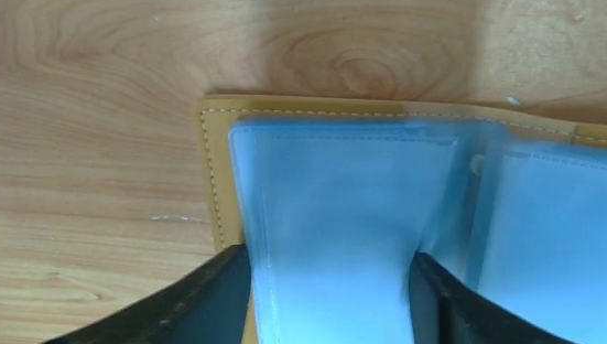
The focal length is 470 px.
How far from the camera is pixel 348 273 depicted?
0.14 metres

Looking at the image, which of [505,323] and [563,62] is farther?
[563,62]

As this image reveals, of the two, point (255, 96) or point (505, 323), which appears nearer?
point (505, 323)

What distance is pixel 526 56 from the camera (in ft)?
0.38

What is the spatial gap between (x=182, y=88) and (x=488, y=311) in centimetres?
9.8

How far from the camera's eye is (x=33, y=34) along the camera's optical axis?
0.452 ft

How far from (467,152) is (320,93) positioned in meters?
0.04

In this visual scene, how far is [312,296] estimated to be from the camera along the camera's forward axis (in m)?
0.15

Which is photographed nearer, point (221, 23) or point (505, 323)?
point (505, 323)

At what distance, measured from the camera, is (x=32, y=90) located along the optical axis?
0.479 ft

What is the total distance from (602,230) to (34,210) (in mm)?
175

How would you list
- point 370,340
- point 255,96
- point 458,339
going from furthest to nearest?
1. point 370,340
2. point 255,96
3. point 458,339

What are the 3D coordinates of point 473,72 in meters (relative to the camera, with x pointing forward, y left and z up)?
(0.119, -0.043, 0.025)

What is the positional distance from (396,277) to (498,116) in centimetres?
5.5

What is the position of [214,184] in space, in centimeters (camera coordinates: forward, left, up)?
(14.9, 2.7, -0.4)

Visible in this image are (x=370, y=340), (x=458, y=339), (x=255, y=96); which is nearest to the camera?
(x=458, y=339)

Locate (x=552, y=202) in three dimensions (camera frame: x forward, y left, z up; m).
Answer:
(0.112, -0.062, -0.007)

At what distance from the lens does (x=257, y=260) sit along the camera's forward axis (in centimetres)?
14.6

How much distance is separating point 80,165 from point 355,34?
0.10 meters

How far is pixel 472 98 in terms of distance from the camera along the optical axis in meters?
0.12

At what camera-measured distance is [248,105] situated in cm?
13.4

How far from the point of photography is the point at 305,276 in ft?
0.48

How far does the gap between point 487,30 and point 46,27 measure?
0.12m
